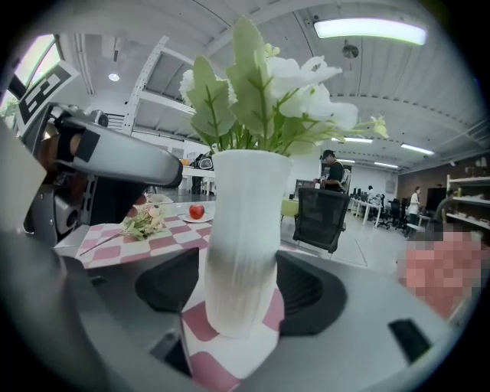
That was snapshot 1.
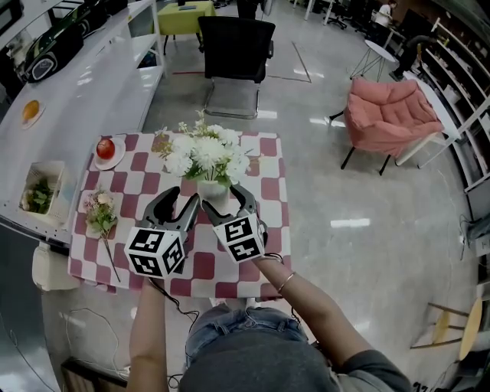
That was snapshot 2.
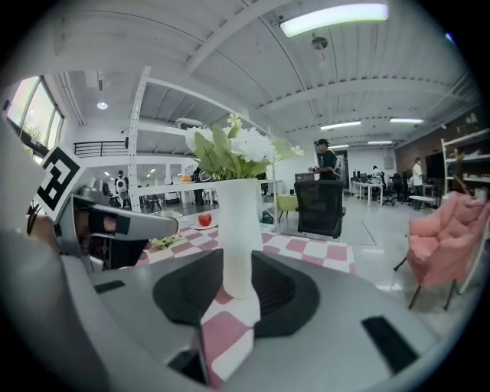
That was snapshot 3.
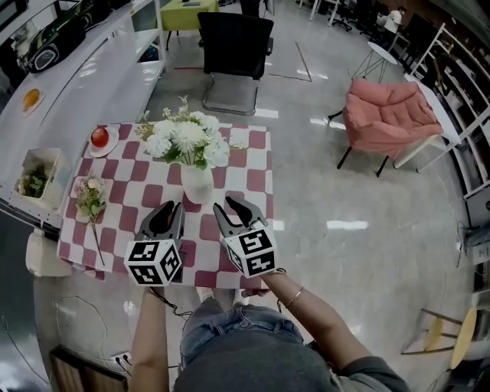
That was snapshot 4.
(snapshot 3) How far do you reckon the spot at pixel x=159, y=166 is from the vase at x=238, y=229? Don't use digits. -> Seven hundred eight centimetres.
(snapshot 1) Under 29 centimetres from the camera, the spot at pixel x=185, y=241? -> No.
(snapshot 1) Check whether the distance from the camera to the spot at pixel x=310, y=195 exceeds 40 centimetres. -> Yes.
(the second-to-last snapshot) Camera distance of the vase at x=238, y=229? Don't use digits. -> Nineteen centimetres.
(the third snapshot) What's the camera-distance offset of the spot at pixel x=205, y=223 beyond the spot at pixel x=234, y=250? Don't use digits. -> Forty-six centimetres.
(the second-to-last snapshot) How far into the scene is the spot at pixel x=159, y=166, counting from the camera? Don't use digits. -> Five hundred fifty-three centimetres.
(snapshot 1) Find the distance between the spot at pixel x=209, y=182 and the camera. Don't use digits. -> Four hundred twenty-two centimetres.
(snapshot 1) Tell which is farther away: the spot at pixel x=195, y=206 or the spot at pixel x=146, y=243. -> The spot at pixel x=195, y=206.
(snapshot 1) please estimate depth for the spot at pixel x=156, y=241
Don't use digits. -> Thirty-two centimetres.
